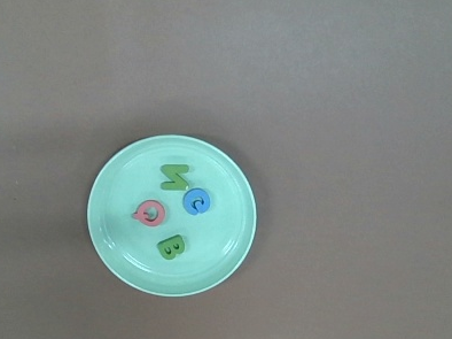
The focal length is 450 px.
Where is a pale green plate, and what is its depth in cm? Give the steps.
Position in the image: (113, 246)
Edge pixels: (112, 156), (231, 275)
Apparent size = sqrt((231 - 112)^2 + (275 - 156)^2) = 168 px
Physical size ≈ 19.9 cm
Depth = focal length * physical size / apparent size = 450 * 19.9 / 168 = 53.3 cm
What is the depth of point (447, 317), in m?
0.589
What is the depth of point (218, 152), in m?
0.502
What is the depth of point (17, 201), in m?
0.542
